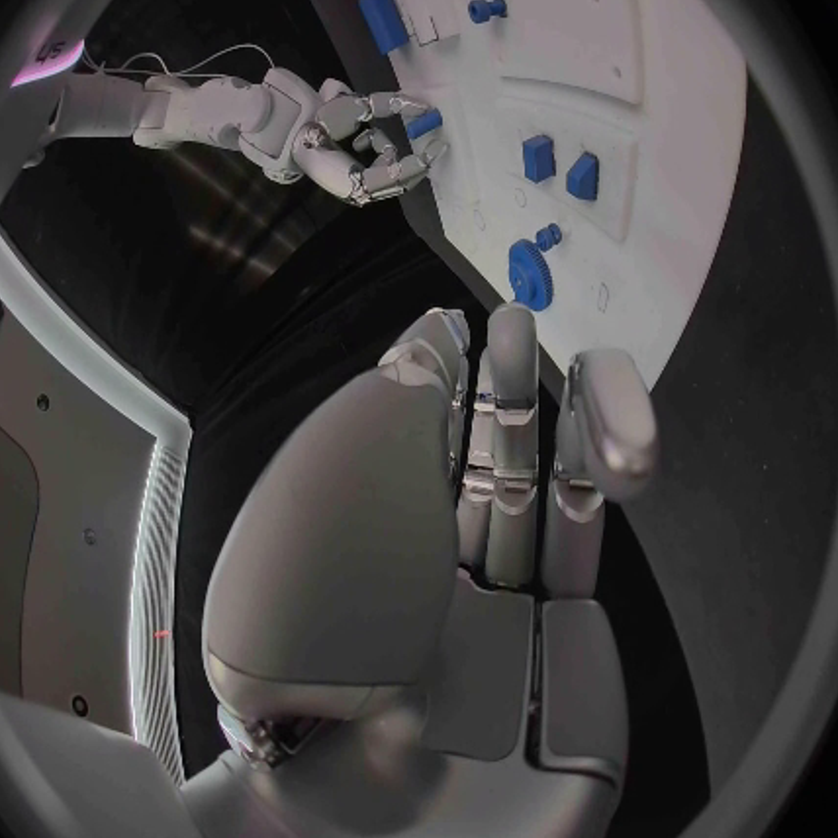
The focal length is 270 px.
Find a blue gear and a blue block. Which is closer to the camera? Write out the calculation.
Blue gear: pixel (529, 275), depth: about 20.5 cm
Blue block: pixel (535, 151), depth: about 11.4 cm
Compare the depths: 11.4 < 20.5
Closer: blue block
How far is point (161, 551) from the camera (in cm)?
99.6
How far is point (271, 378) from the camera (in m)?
1.141
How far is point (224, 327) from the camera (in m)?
1.101
